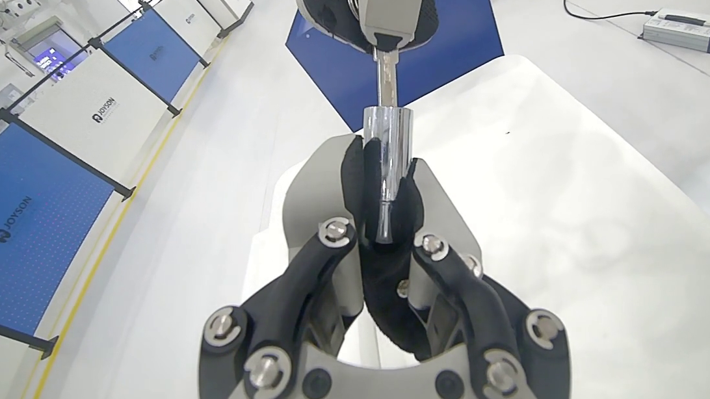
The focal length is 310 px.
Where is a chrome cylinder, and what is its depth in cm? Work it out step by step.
Pixel: (385, 123)
Edges: (387, 106), (387, 243)
Span in the image = 243 - 106 = 137 px
Physical span: about 5.1 cm
Depth = focal length * physical span / span in the image = 310 * 5.1 / 137 = 11.5 cm
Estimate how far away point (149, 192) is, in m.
2.740
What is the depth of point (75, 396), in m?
1.509
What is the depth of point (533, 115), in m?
0.493
